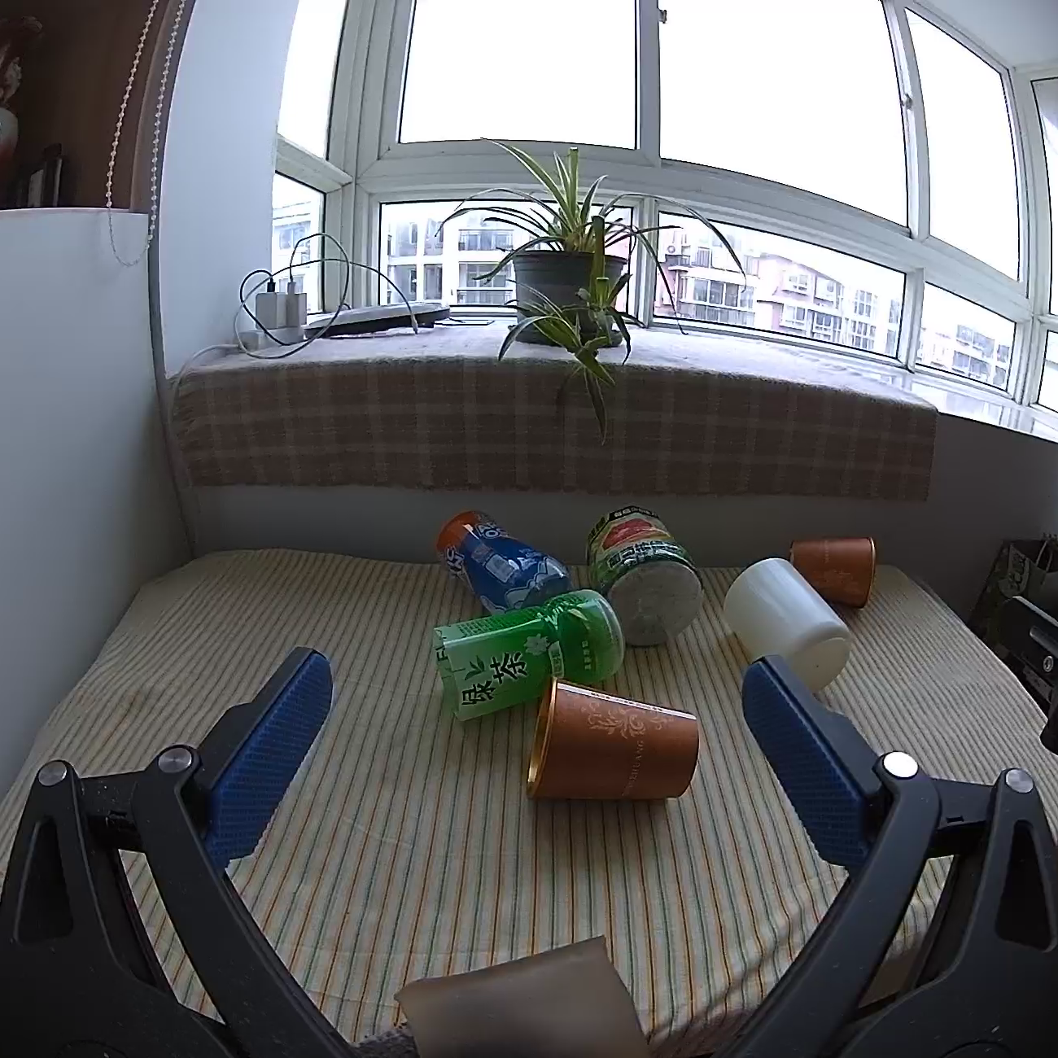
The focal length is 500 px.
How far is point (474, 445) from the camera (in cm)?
49.1
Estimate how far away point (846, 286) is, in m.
1.16
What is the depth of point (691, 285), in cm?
117.6
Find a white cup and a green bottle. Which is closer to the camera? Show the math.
White cup: pixel (776, 611), depth: about 33.1 cm
Green bottle: pixel (496, 662), depth: about 29.2 cm
Depths: 29.2 < 33.1
Answer: green bottle
